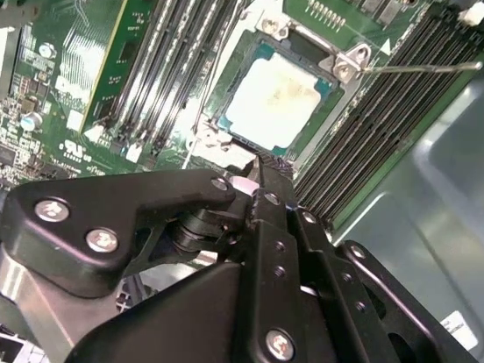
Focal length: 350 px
Which edge should a side-to-side scan start from, right or left, if the cpu is meant to come after the thin locking lever? -> right
Moving sideways, through which edge could the thin locking lever leave the frame after the shorter trip: right or left? -> right
